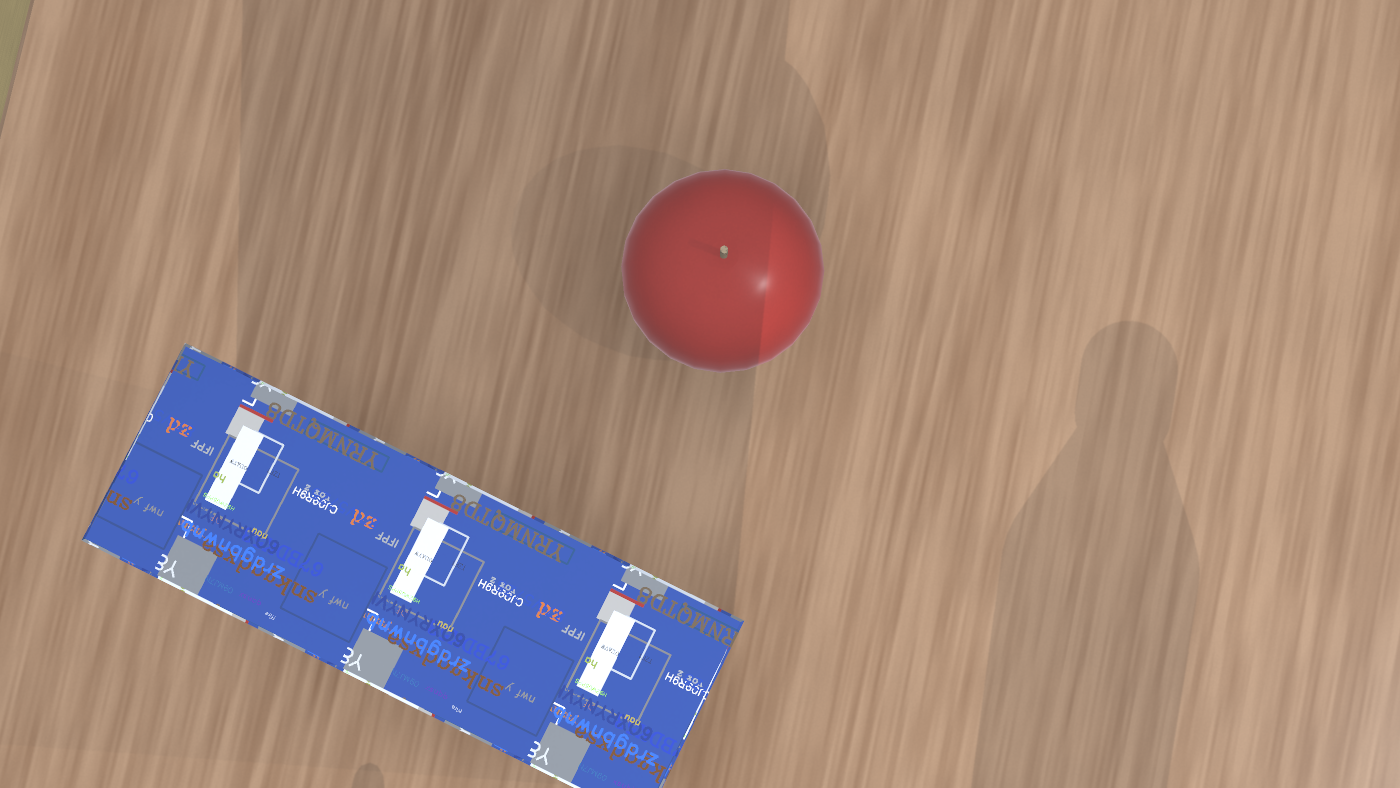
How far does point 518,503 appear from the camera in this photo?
2.892 ft

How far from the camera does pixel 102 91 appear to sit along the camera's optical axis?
89.8cm

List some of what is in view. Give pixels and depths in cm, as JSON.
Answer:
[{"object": "box", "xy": [412, 579], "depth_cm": 65.9}]

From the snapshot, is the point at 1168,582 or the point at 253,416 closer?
the point at 253,416

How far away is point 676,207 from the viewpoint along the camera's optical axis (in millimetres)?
837

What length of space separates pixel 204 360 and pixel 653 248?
208 mm

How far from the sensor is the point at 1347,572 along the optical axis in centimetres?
88.0

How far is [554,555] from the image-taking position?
2.165ft

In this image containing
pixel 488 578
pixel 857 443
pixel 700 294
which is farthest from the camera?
pixel 857 443

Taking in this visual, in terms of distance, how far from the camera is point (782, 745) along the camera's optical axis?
0.872m

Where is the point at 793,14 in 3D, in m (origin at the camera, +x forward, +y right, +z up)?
(0.902, 0.033, 0.134)

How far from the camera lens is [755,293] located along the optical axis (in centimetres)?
83.0

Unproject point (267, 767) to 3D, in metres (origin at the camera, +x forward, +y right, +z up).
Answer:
(0.871, -0.148, -0.128)

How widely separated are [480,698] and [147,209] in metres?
0.309

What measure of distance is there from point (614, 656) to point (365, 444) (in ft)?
0.279

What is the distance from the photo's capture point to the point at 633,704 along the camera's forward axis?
2.151 ft

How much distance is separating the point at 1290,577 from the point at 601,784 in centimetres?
32.4

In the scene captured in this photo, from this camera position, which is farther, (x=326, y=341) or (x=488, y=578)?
(x=326, y=341)
